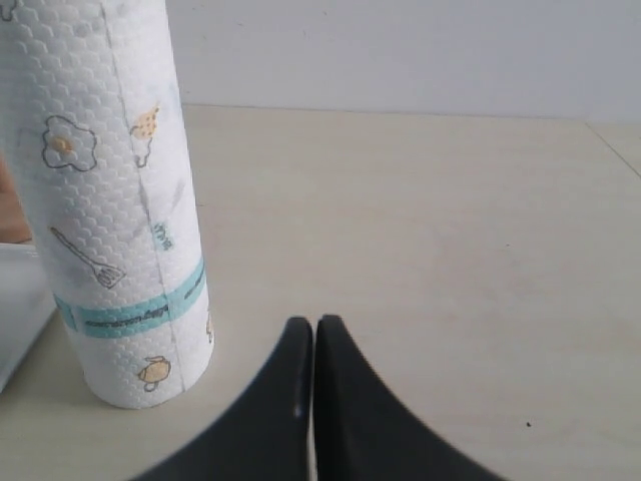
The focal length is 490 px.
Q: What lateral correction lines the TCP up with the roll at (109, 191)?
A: Roughly 9.0 centimeters left.
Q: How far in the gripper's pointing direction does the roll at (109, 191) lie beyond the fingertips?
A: 10.7 centimeters.
